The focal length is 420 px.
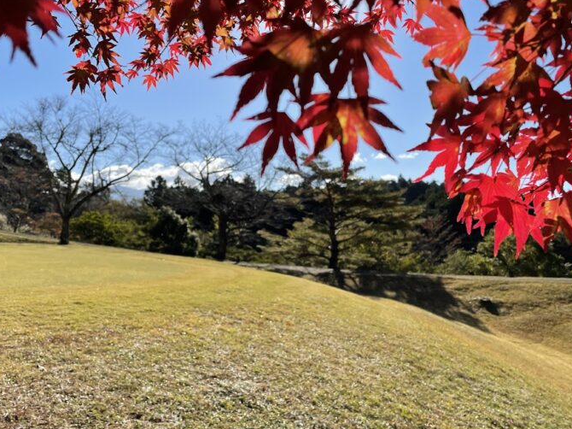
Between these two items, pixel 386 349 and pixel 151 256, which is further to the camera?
pixel 151 256

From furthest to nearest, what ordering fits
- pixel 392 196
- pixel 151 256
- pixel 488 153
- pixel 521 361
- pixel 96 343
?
1. pixel 392 196
2. pixel 151 256
3. pixel 521 361
4. pixel 96 343
5. pixel 488 153

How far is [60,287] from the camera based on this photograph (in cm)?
558

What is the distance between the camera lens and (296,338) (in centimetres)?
477

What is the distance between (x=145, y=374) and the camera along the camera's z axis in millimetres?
3268

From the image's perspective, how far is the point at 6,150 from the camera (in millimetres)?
17470

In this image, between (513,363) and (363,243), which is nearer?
(513,363)

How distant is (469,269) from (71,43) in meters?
16.0

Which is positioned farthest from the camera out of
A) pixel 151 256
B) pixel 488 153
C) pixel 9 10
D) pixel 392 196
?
pixel 392 196

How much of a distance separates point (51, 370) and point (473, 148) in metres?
3.27

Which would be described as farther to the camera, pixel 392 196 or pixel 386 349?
pixel 392 196

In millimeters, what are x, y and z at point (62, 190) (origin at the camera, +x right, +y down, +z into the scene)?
(-9069, -962, 17038)

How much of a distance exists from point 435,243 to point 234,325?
17992 millimetres

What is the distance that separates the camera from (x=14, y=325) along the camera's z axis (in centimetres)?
389

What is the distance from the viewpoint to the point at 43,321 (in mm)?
4058

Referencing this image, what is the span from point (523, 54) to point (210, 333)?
4.04 meters

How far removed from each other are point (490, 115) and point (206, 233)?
71.2 feet

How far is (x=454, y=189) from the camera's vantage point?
1304mm

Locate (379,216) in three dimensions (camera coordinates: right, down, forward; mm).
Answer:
(3277, 64, 14883)

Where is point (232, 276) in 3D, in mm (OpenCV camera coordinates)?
(-1044, 1204, 8307)

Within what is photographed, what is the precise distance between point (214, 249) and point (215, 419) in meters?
17.0

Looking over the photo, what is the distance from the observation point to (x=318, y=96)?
0.86 m

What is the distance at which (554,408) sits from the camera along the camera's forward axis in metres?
4.13
